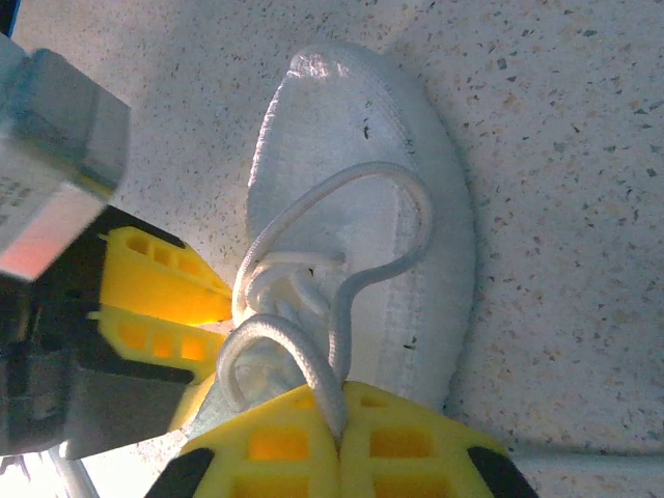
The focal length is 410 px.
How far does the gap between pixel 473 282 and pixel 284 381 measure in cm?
7.6

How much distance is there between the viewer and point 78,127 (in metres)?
0.091

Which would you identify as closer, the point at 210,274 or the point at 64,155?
the point at 64,155

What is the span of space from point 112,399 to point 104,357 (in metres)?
0.016

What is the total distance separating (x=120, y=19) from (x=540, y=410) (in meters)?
0.407

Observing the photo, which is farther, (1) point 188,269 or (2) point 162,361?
(1) point 188,269

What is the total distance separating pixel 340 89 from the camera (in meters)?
0.154

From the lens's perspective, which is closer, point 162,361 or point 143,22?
point 162,361

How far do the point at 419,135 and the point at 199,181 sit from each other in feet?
0.524

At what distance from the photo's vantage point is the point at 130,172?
30.7 cm

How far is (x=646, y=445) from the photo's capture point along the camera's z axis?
0.119 meters

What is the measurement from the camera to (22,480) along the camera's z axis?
0.367 m

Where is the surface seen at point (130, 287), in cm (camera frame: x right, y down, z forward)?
(-8.1, 1.4, 16.2)

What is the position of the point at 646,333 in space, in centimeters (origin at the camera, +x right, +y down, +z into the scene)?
(9.4, 2.4, 12.1)

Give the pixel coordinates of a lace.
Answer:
(328,387)

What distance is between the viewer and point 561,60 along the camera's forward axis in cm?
14.1

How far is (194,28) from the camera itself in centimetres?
27.4

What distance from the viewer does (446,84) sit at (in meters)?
0.165
